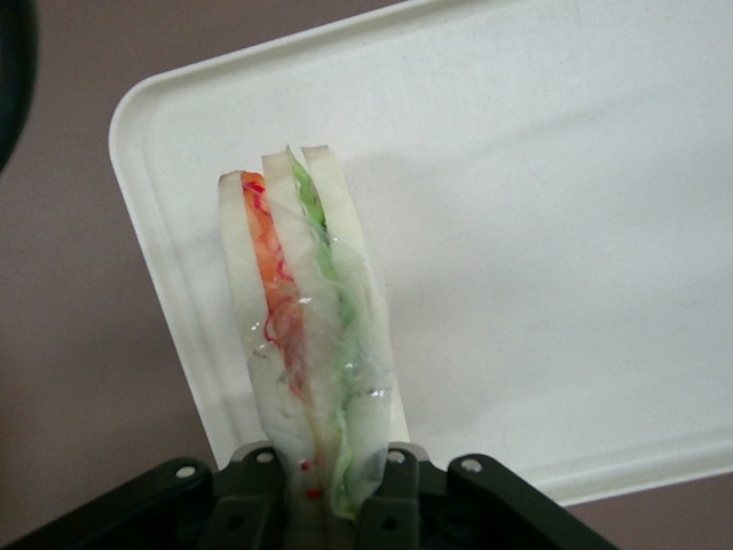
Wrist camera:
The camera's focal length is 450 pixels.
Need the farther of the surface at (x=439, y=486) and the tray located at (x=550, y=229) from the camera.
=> The tray located at (x=550, y=229).
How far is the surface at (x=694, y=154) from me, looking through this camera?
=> 21.7 centimetres.
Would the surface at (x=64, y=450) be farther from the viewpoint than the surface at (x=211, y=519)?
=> Yep.
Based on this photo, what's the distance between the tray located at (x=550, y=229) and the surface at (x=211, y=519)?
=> 19.9 centimetres.
